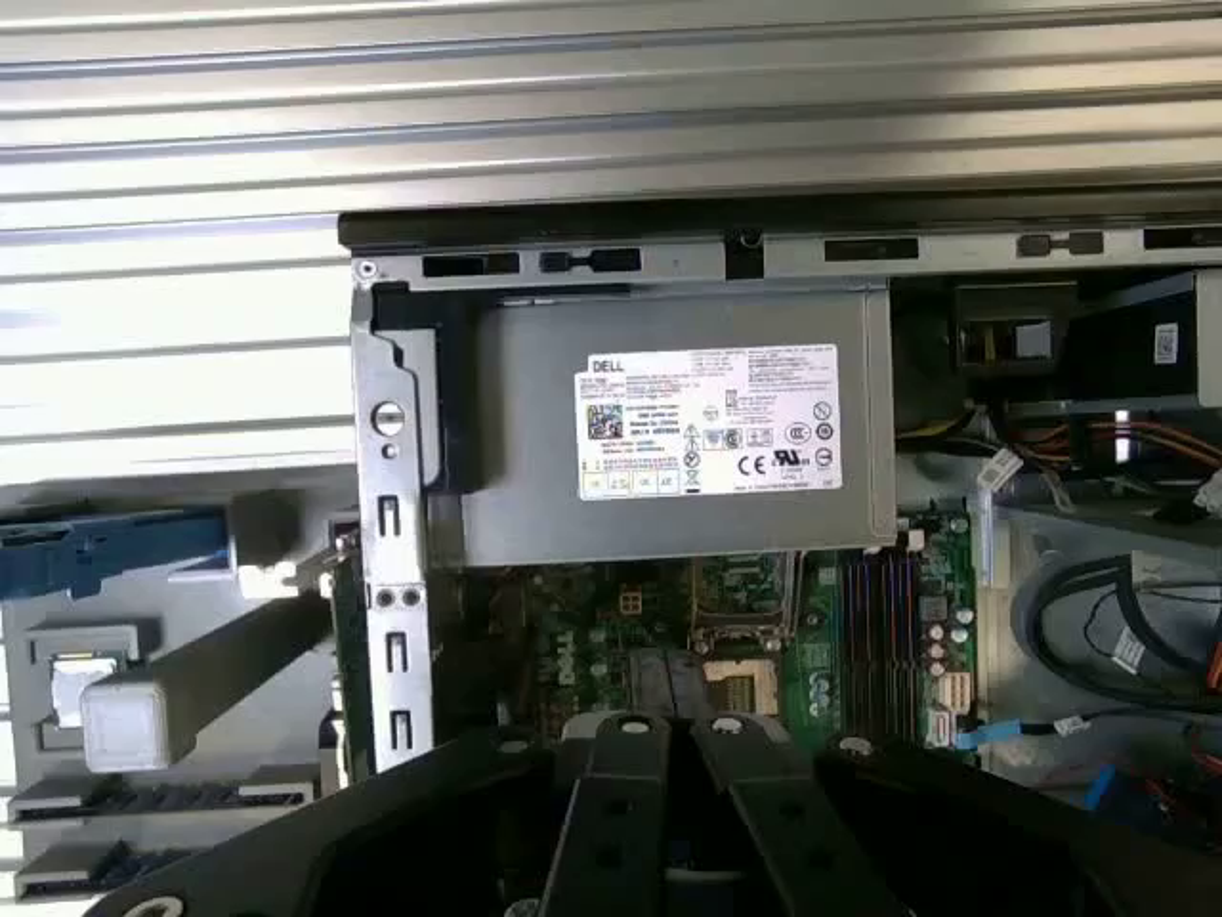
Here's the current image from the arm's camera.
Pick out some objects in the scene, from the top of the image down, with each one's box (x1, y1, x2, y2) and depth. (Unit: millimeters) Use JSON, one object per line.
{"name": "black cable", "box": [895, 437, 1001, 458], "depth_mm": 368}
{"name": "blue plastic latch", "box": [0, 508, 227, 600], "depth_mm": 244}
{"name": "green motherboard", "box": [496, 510, 976, 751], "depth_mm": 372}
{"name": "black cable", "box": [1014, 556, 1222, 714], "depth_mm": 385}
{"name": "black cable", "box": [1117, 556, 1207, 678], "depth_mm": 358}

